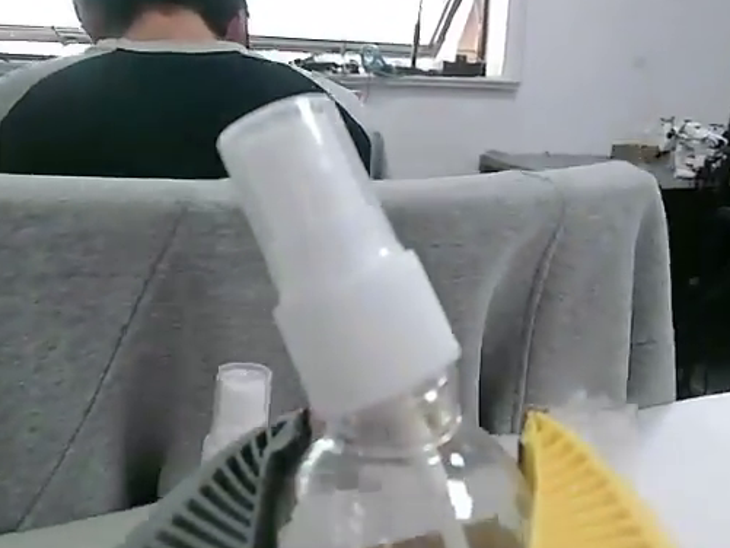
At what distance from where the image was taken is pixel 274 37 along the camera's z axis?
2051 millimetres

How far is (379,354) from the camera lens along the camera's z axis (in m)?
0.120

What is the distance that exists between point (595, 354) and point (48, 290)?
341mm

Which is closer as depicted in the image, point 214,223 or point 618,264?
point 214,223

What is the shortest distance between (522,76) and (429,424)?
2.238 metres

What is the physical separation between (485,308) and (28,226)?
0.256m

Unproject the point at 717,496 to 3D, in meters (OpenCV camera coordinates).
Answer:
(0.221, 0.139, 0.405)

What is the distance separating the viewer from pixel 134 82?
0.592m

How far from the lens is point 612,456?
448 millimetres

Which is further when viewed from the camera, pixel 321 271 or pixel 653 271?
pixel 653 271

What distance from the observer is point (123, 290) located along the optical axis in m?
0.348

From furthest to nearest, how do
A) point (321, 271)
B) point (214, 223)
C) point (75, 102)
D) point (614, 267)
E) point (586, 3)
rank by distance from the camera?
point (586, 3)
point (75, 102)
point (614, 267)
point (214, 223)
point (321, 271)

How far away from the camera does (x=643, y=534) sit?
0.368ft

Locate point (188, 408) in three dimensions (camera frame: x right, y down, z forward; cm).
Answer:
(-10.1, 7.7, 38.0)

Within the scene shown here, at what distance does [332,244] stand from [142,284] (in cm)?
25.5

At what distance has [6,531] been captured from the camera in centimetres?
36.7

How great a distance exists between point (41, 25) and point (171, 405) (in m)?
1.857

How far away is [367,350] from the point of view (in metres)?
0.120

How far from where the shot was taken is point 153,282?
0.350 m

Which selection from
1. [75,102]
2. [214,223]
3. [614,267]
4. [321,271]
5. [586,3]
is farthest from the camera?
[586,3]

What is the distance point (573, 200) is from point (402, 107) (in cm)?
178.6

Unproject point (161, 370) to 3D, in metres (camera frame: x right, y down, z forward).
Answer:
(-0.113, 0.054, 0.369)

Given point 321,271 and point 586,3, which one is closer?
point 321,271
